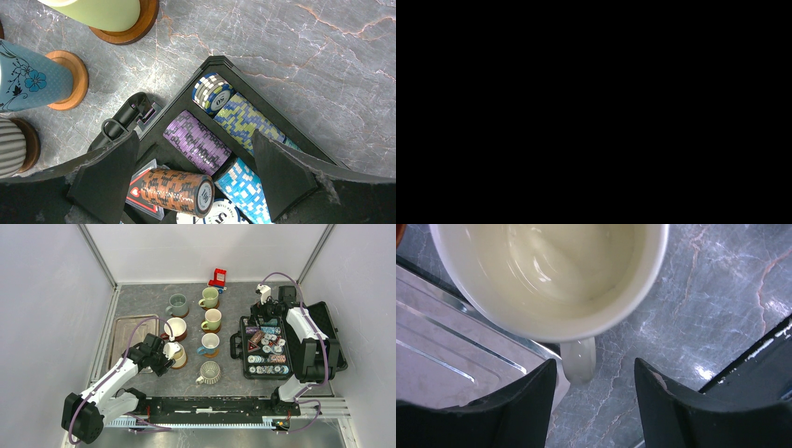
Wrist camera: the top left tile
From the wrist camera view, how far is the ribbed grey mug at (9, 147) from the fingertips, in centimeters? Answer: 29.0
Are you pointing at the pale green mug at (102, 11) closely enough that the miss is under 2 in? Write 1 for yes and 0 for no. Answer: 0
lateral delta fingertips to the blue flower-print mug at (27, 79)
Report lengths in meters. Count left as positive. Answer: 0.182
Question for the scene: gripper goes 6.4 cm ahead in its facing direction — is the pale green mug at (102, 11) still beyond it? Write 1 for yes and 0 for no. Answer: 1
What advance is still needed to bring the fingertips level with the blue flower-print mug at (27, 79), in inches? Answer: 3.3
